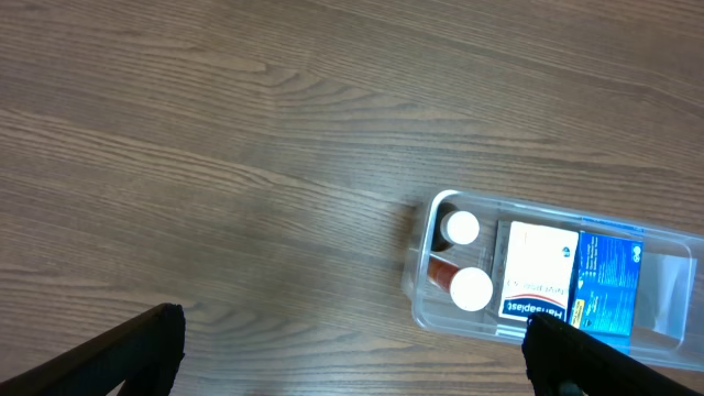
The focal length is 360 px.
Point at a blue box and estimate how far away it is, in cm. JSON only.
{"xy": [609, 254], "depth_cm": 40.5}
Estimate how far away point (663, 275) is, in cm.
45.9
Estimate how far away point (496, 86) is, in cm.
44.9
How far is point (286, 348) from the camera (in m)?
0.403
